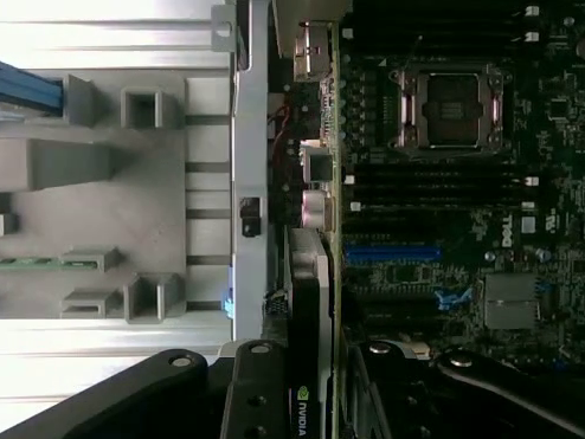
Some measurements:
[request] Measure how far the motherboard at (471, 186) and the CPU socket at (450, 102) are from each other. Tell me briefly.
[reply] The motherboard at (471, 186) and the CPU socket at (450, 102) sit about 7.1 cm from each other.
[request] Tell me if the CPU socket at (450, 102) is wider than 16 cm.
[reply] nope
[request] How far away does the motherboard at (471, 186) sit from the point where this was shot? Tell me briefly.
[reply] The motherboard at (471, 186) sits 38.1 cm from the camera.
